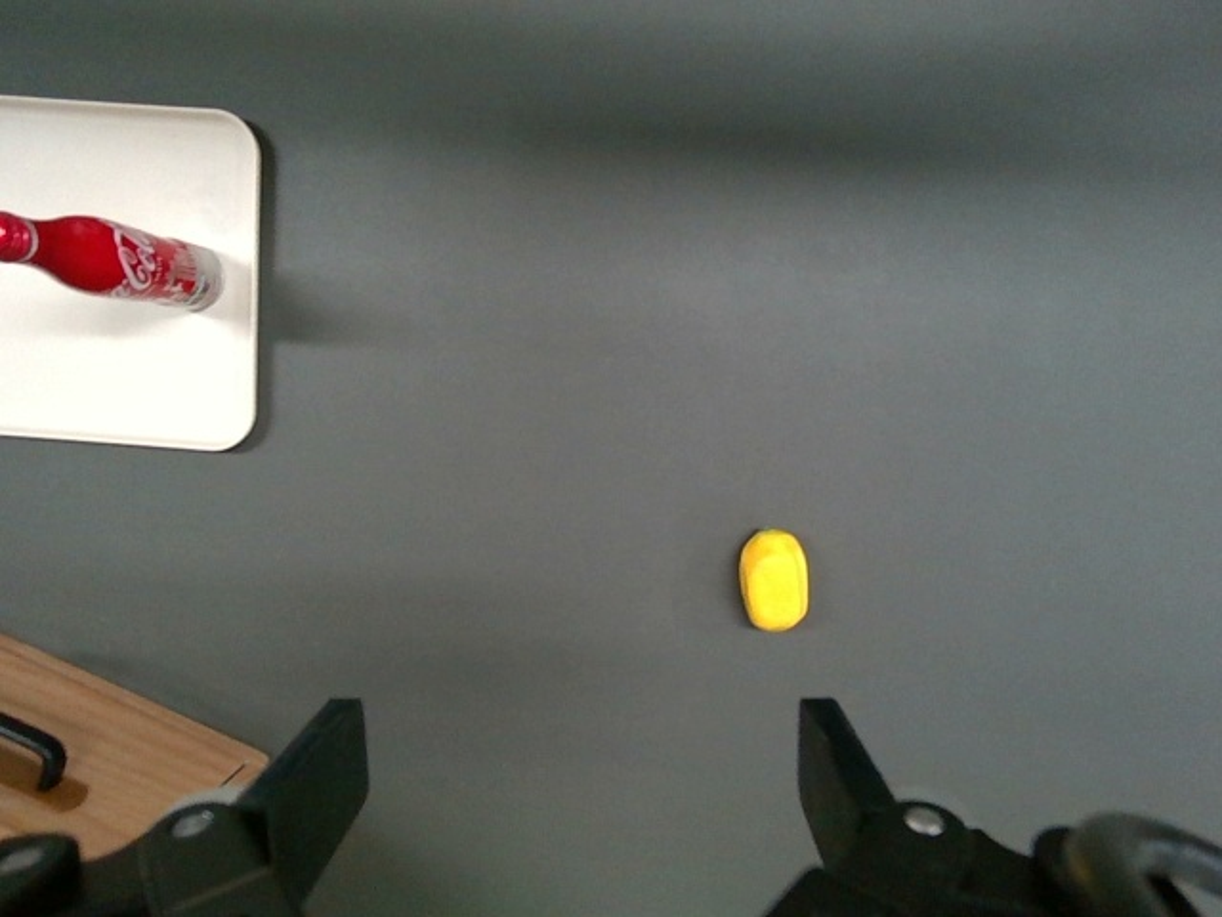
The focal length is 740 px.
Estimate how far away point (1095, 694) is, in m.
0.60
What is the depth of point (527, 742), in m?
0.62
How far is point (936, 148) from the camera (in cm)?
55.5
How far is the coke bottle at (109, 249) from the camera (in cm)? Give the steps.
Real span: about 4.8 cm
Opposite edges: (103, 294), (113, 222)
Span in pixels = sqrt((113 - 103)^2 + (294 - 222)^2) = 73 px
Depth = focal length * real span / span in pixels = 740 * 4.8 / 73 = 48.7 cm
